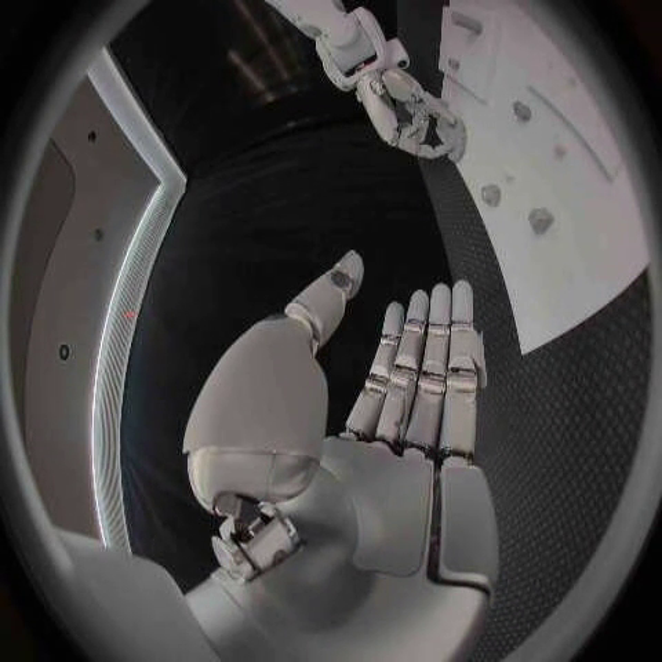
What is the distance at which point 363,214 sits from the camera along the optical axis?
786mm

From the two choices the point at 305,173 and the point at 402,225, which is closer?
the point at 402,225

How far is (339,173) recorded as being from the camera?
35.53 inches

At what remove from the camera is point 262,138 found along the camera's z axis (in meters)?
1.191

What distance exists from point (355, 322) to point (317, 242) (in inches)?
13.52

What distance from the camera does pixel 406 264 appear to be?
2.251 ft

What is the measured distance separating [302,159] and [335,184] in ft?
1.189

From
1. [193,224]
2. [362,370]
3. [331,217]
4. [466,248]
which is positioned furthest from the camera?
[193,224]

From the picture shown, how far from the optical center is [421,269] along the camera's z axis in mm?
670

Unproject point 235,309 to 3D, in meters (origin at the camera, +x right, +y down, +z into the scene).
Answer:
(-0.440, -0.075, 0.761)

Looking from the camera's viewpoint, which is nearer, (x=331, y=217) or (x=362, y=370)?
(x=362, y=370)

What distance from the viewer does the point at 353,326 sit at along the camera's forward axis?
0.651 m

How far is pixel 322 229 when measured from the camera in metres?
0.797

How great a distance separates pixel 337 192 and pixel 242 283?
59.1 cm

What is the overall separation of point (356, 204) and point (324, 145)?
581mm

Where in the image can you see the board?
(585, 261)

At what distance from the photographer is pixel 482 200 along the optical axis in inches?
7.26

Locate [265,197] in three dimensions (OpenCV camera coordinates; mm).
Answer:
(-403, -623, 951)
